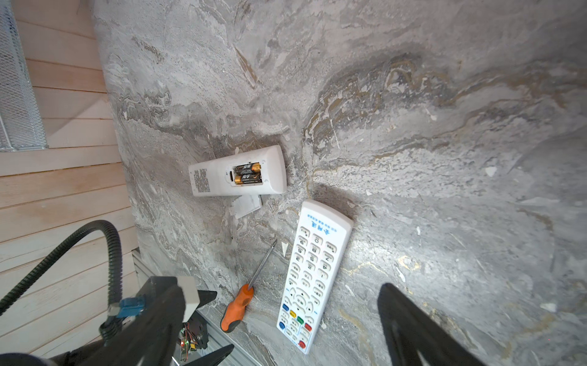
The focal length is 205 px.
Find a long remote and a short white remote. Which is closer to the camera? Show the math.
Long remote: pixel (314, 279), depth ≈ 20.8 cm
Short white remote: pixel (237, 177), depth ≈ 25.1 cm
Comparison: 20.8 < 25.1
Answer: long remote
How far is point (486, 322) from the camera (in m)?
0.15
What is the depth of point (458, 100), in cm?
13.3
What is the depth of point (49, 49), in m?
0.49
